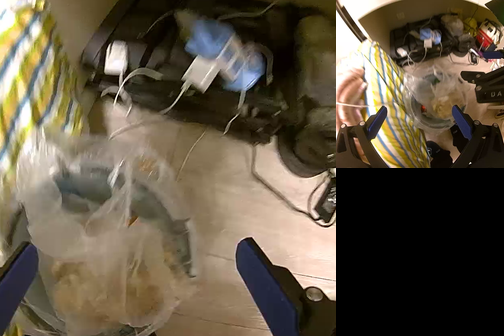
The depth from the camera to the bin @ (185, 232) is 30 cm.
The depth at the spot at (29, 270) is 9 cm.
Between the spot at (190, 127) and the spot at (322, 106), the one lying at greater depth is the spot at (190, 127).
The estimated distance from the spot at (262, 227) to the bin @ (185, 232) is 40 cm.
